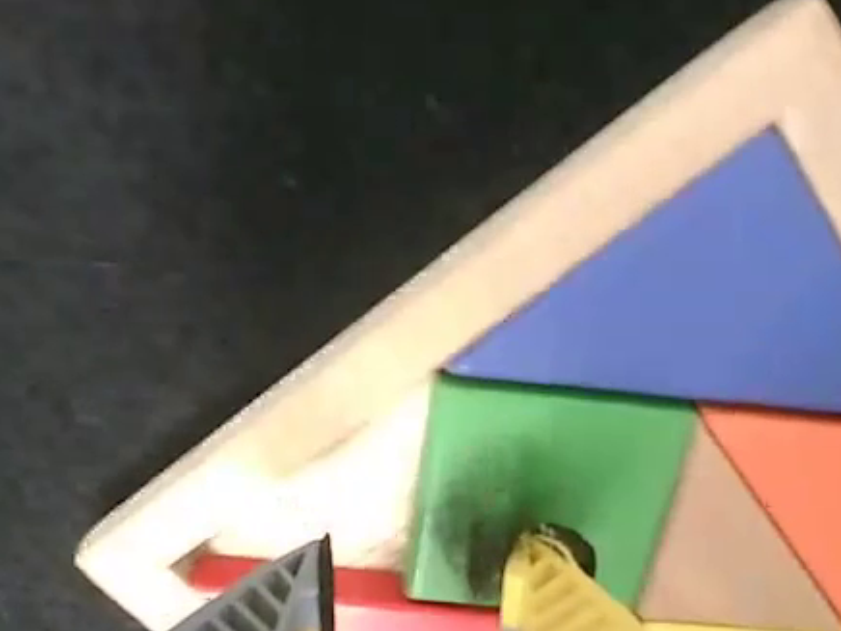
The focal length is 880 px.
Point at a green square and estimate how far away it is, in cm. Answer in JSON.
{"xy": [560, 467], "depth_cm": 11.9}
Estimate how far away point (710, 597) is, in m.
0.131
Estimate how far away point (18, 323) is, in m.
0.112
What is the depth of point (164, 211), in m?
0.104
